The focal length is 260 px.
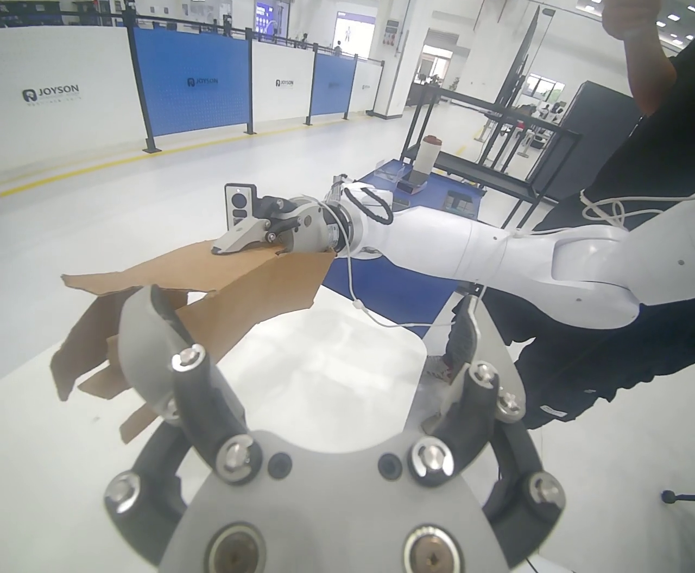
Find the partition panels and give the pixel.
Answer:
[60,91]

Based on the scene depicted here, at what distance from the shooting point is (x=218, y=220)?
6.539 ft

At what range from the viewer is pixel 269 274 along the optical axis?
0.678 ft

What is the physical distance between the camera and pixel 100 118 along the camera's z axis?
218.8cm

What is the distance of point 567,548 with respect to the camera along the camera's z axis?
0.87 metres

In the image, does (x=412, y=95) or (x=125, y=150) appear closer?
(x=125, y=150)

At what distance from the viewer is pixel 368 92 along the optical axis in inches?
203.21

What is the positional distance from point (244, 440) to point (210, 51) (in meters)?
3.85

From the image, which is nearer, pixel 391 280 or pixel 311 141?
pixel 391 280

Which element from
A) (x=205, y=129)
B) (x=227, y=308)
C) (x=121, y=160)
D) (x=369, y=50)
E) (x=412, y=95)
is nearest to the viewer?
(x=227, y=308)

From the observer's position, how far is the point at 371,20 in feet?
15.27

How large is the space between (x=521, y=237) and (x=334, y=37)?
697.7 cm

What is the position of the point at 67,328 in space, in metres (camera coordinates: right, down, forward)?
(-1.279, 0.199, 1.151)

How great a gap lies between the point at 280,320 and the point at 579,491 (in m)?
1.53

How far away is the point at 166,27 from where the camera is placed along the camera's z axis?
2.32m

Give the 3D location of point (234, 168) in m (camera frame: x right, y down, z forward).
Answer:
(-1.087, -1.251, 2.720)

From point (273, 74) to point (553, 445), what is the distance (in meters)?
4.65

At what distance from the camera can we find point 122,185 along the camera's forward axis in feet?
6.95
